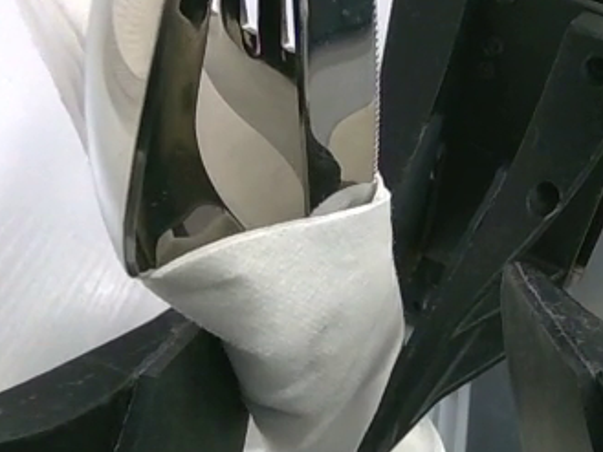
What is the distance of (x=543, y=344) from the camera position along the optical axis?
0.100 m

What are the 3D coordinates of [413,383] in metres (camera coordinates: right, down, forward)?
(0.028, 0.039, 0.178)

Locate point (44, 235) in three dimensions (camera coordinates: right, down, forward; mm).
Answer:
(-116, 4, 349)

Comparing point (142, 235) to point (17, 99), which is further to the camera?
point (17, 99)

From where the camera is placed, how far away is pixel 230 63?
94 mm

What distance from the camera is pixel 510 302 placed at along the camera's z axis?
0.441 feet

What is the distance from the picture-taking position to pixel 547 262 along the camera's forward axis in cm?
19.8

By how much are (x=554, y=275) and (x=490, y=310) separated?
32 millimetres

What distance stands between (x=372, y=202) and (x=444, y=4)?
0.093 meters

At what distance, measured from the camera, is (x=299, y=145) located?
0.319 ft

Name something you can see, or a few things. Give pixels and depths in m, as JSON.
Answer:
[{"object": "shiny spoon bowl", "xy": [169, 19], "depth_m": 0.083}, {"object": "roll", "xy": [314, 350], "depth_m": 0.113}]

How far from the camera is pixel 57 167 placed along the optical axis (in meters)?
0.366

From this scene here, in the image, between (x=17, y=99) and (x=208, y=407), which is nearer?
(x=208, y=407)

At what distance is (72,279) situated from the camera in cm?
34.8

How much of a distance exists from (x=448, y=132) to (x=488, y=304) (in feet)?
0.181

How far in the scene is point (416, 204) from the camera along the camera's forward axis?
0.210 metres

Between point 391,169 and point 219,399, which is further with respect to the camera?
point 391,169

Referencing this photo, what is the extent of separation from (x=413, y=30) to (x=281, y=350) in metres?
0.106
